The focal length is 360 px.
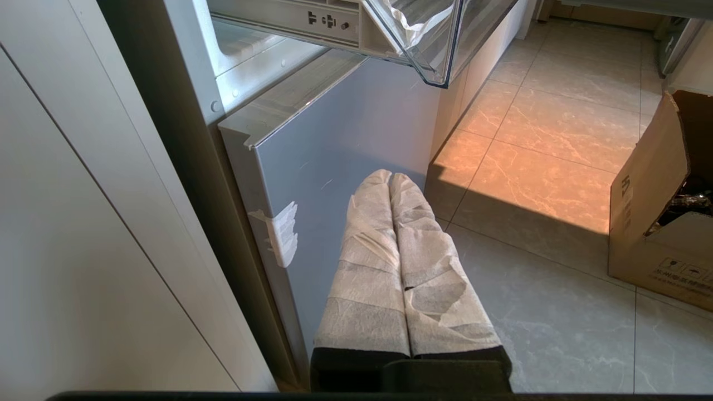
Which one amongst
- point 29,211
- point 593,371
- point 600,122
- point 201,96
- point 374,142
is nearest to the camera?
point 29,211

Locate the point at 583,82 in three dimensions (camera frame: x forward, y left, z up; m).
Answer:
(1.958, -1.241, 0.639)

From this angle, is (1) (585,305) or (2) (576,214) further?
(2) (576,214)

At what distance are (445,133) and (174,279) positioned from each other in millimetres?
1205

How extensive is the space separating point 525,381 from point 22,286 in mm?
1016

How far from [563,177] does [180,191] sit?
1465 millimetres

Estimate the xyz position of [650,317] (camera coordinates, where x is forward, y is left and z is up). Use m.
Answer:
(1.040, -0.853, -0.332)

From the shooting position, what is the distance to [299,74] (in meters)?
0.44

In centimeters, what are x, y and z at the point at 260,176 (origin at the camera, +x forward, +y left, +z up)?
(36.9, 9.1, 2.6)

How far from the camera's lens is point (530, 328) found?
40.08 inches

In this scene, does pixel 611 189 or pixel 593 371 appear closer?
pixel 593 371

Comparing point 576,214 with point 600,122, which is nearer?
point 576,214

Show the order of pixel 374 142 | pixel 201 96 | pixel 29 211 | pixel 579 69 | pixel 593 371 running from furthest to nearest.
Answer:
1. pixel 579 69
2. pixel 593 371
3. pixel 374 142
4. pixel 201 96
5. pixel 29 211

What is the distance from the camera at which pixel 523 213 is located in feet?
4.31

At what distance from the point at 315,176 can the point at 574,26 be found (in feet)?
9.17

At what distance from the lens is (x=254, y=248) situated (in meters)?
0.50

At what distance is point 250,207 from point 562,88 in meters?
2.01

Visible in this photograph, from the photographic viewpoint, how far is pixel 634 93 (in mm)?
1891

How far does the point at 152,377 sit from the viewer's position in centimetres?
45.0

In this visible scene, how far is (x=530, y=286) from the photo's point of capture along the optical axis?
110.8 centimetres

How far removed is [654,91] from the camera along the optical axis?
190.2 centimetres

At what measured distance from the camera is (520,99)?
1.83m

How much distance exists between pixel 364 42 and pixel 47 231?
294 millimetres
